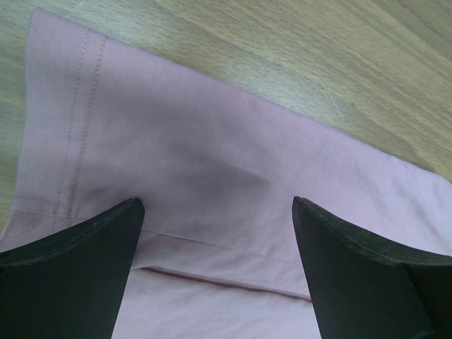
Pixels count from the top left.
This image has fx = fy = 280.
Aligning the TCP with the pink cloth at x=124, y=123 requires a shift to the left.
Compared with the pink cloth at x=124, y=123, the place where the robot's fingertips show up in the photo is lower.
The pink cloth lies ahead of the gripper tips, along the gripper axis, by 2.5 centimetres.
